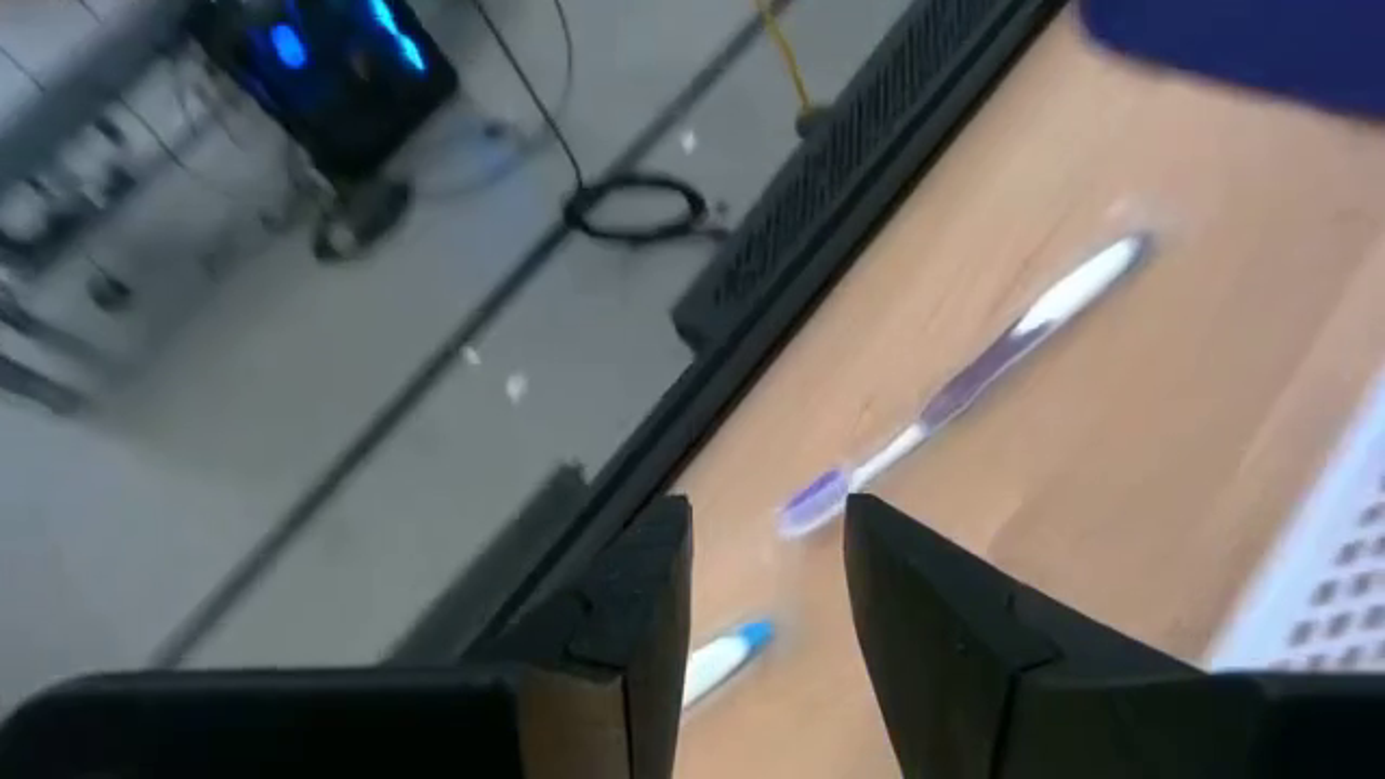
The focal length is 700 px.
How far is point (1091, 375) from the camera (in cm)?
24.9
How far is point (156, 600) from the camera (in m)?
1.563
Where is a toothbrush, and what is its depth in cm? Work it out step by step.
Pixel: (814, 507)
Edges: (780, 534), (1148, 235)
Size in the image = √((1148 − 780)² + (534 − 235)²) = 474 px
True size ≈ 18.2 cm
Depth = focal length × true size ÷ size in the image = 700 × 18.2 ÷ 474 = 26.9 cm
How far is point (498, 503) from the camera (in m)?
1.374
